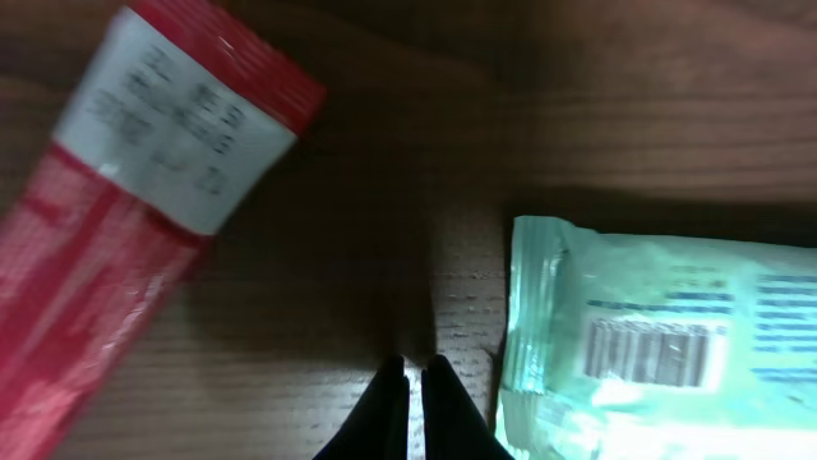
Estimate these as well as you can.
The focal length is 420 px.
Need the barcode's length. I need it in millimetres. Roughly is fine.

25 mm.

Tell me the distance from the viewpoint to the barcode. I need it in millimetres. Roughly is fine.

85 mm.

